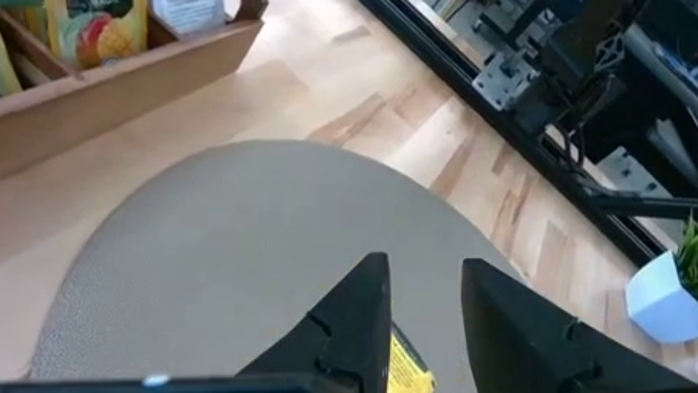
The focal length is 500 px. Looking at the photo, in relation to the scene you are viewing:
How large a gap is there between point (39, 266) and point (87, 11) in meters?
0.13

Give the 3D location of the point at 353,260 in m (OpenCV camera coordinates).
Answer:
(0.004, 0.043, 0.341)

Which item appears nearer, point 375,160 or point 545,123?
point 375,160

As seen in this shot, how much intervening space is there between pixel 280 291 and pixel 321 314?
0.22 meters

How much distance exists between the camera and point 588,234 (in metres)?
0.58

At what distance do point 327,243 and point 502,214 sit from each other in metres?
0.23

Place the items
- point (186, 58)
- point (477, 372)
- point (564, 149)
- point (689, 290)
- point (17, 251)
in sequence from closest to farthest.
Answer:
point (477, 372), point (17, 251), point (186, 58), point (689, 290), point (564, 149)

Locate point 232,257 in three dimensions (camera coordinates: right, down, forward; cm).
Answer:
(-6.5, 3.5, 29.1)

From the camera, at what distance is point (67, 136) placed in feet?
0.87

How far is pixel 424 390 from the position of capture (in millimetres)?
303

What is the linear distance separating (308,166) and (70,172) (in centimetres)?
15.7

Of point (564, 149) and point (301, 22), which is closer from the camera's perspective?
point (301, 22)

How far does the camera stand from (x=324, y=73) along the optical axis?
18.48 inches

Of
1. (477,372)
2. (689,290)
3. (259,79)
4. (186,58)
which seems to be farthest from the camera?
(689,290)

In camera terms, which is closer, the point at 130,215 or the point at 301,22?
the point at 130,215

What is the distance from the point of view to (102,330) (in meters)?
0.23

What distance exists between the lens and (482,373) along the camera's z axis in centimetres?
9.0

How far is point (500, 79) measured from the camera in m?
0.61

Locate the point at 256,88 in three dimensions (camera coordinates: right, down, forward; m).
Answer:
(-0.072, -0.085, 0.399)

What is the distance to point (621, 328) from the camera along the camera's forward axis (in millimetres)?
490

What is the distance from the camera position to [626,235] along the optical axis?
1.977 ft

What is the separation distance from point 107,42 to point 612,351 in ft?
0.93

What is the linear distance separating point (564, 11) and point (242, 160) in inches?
28.92
